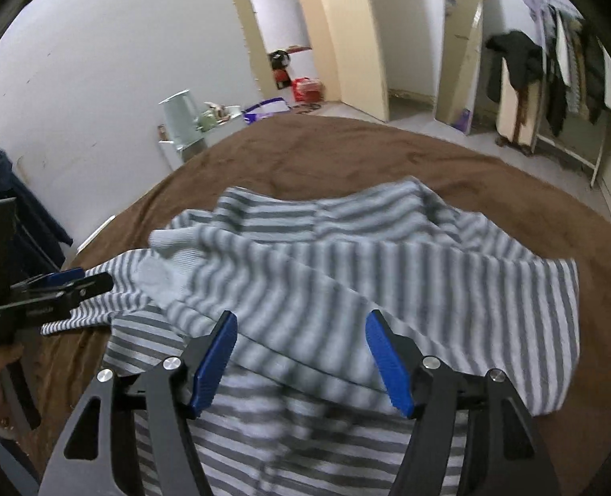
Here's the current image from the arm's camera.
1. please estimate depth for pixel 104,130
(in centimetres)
82.3 cm
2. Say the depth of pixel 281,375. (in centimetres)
14.5 cm
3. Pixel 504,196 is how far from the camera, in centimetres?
24.7 cm
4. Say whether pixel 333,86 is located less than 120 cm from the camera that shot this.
no
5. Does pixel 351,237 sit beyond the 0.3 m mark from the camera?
no
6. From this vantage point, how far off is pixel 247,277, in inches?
7.5 in
